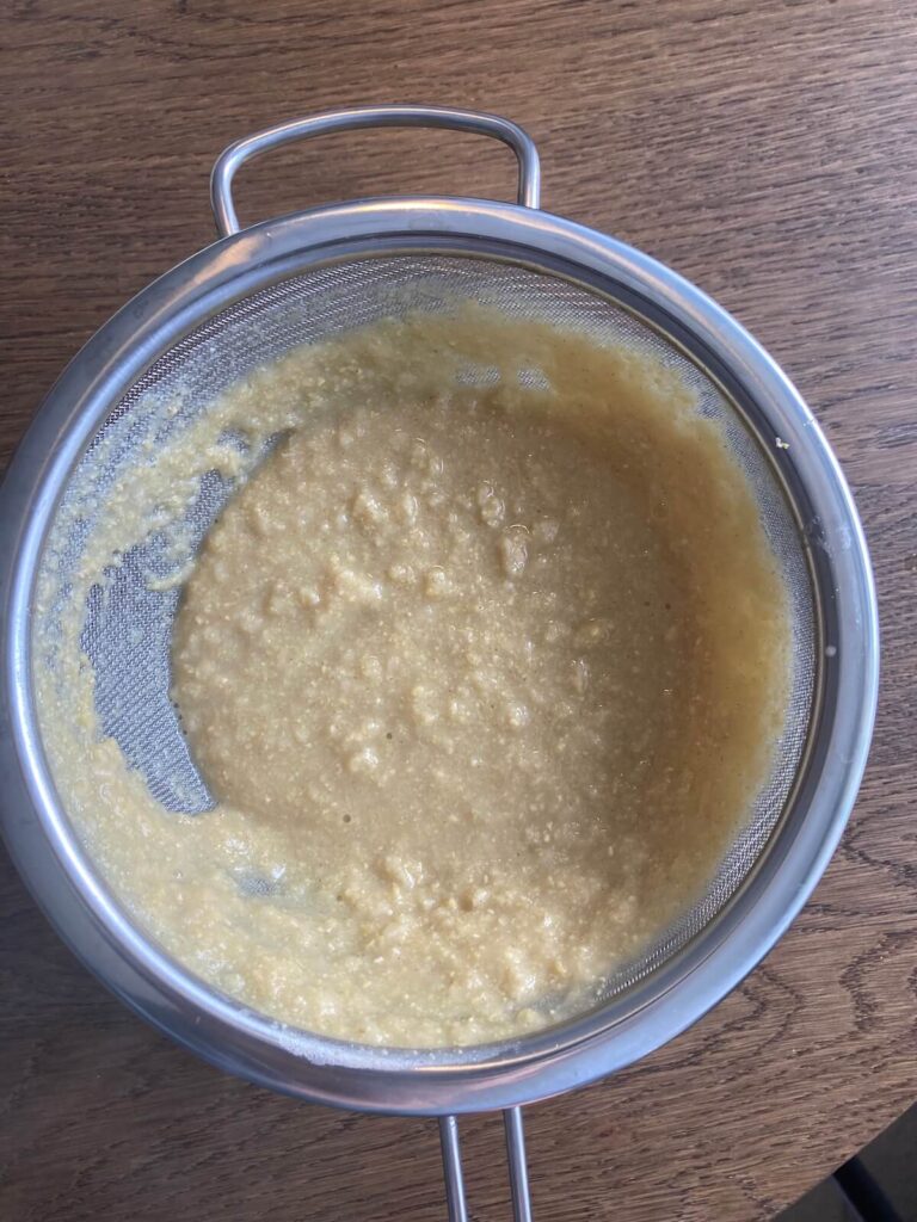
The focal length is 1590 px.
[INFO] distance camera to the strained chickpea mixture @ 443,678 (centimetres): 38.7
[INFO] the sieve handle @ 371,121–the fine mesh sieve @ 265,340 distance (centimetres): 6.1
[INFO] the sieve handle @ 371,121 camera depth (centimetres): 33.9
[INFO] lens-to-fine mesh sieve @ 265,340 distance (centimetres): 37.6
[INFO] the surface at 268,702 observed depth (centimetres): 38.8
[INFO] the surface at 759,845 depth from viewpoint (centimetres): 35.3
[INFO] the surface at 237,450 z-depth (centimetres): 39.0
